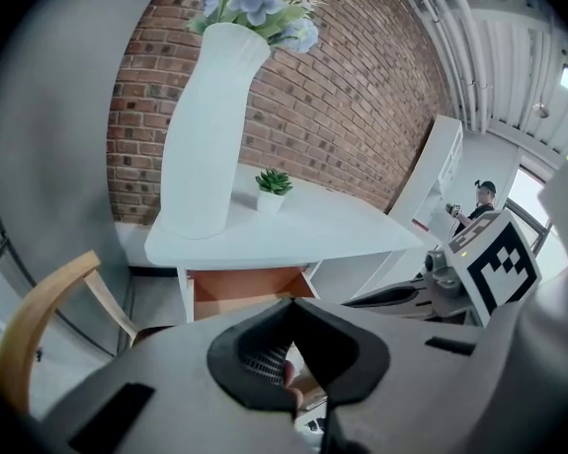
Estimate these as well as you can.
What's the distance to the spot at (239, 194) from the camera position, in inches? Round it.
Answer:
13
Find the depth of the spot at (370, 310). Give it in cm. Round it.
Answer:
12
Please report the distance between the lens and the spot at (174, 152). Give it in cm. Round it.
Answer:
12
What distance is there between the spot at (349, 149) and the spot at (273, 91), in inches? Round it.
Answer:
23
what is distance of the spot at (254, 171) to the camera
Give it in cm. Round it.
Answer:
62
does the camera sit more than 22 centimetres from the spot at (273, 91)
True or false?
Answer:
true
